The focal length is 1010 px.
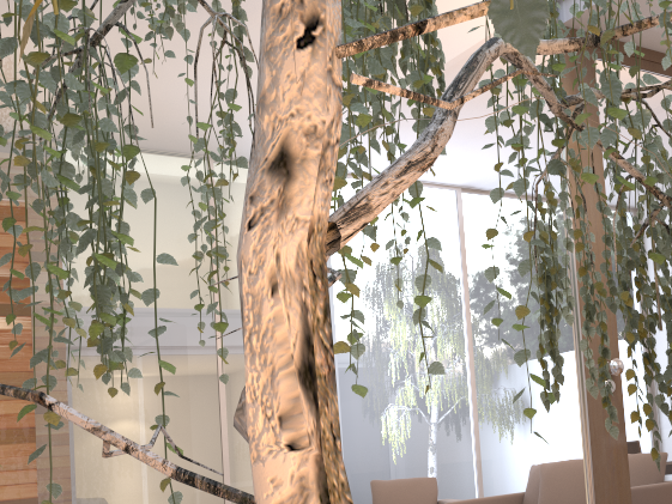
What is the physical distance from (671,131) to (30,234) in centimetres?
212

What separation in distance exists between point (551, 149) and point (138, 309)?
1.78 m

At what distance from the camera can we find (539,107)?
166cm

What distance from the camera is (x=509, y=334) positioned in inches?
155

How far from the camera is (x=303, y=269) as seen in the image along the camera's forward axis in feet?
3.28

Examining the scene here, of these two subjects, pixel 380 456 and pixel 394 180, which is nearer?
pixel 394 180

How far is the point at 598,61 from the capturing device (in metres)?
4.46

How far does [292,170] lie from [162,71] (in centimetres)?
264

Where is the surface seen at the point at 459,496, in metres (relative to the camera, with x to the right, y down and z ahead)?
(0.43, 0.89, 3.68)

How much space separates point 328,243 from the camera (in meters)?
1.05

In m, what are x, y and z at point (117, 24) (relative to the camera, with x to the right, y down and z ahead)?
(-0.33, -0.35, 1.83)

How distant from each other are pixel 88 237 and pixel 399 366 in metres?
2.14

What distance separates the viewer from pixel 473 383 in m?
3.82

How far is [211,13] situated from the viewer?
2.02 m

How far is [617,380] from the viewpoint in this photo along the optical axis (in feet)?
13.5

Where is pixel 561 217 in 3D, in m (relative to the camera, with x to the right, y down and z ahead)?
(0.90, -0.16, 4.18)

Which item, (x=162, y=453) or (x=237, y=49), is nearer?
(x=237, y=49)

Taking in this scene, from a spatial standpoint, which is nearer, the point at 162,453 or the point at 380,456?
the point at 162,453

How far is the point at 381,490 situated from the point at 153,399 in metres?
0.80

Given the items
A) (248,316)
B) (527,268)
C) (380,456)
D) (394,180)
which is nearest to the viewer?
(248,316)

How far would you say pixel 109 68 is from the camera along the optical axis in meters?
3.50

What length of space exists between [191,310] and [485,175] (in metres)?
1.27

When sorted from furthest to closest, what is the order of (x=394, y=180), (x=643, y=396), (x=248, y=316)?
(x=643, y=396) > (x=394, y=180) > (x=248, y=316)
